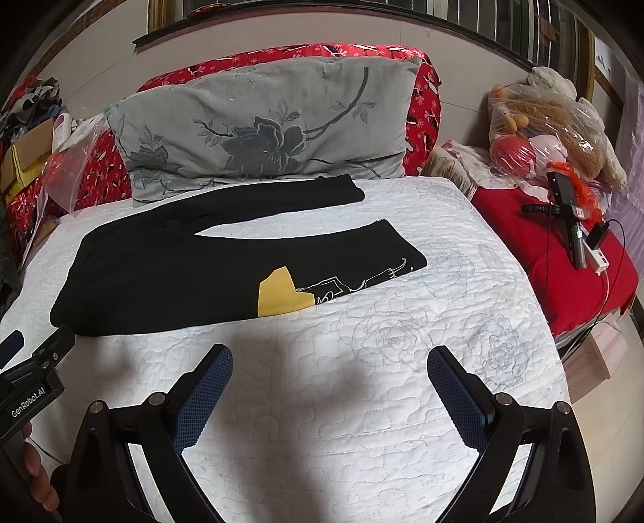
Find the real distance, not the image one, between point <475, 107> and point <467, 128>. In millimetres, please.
100 mm
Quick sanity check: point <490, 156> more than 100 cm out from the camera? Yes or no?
no
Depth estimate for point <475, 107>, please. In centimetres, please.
65.6 cm
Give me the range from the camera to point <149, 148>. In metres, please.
0.352 m
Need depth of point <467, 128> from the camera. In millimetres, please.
724 mm
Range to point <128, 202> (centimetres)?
45.6 cm
